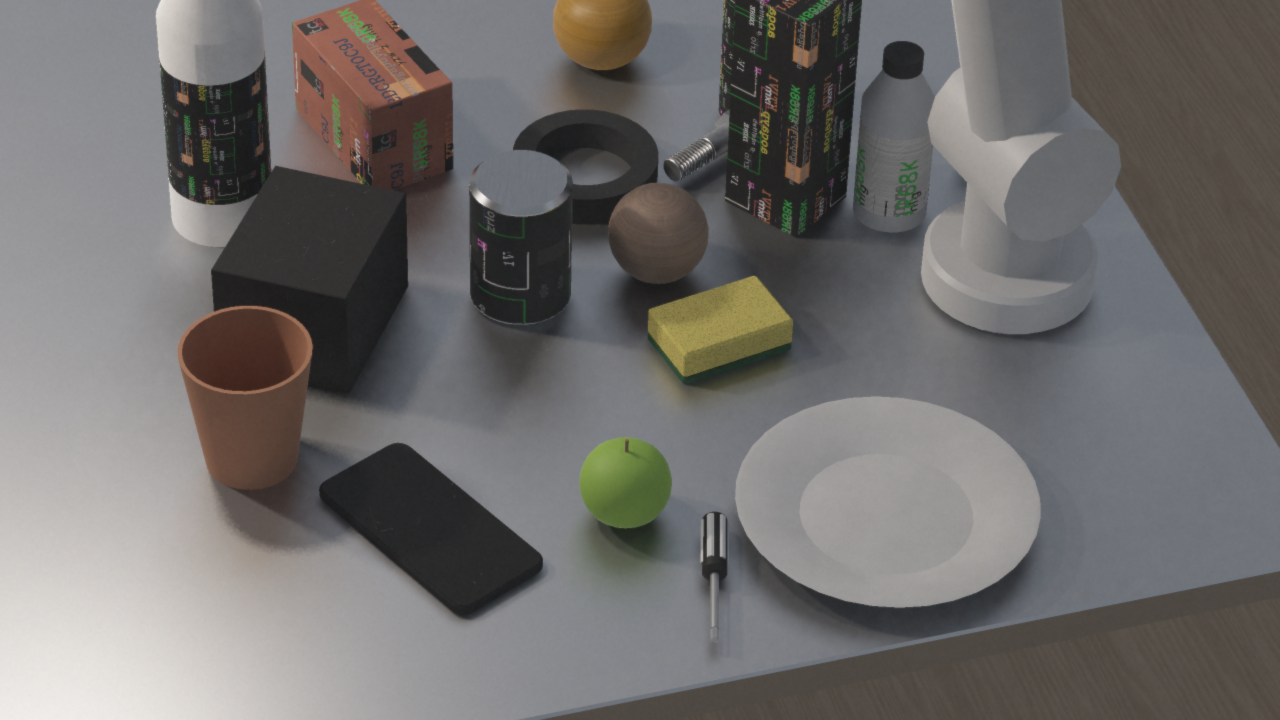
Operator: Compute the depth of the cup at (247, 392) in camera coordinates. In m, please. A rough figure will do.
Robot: 2.4m
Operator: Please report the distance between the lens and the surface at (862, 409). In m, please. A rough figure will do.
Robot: 2.5m
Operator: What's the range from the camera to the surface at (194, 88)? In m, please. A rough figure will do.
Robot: 2.6m
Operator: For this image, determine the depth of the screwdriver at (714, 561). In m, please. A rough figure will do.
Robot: 2.4m
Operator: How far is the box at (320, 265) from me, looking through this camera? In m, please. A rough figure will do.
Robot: 2.5m
